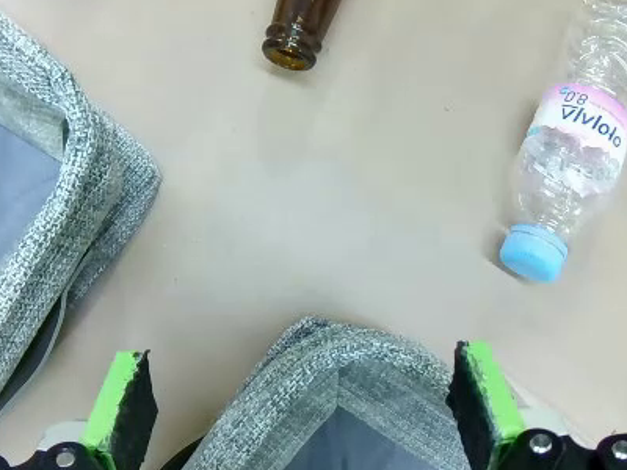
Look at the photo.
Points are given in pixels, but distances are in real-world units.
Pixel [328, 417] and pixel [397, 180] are 0.122 m apart.
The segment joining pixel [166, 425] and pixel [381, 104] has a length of 0.194 m.
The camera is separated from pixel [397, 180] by 0.285 m.
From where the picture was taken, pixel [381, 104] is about 0.288 m away.
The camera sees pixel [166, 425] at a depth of 0.252 m.
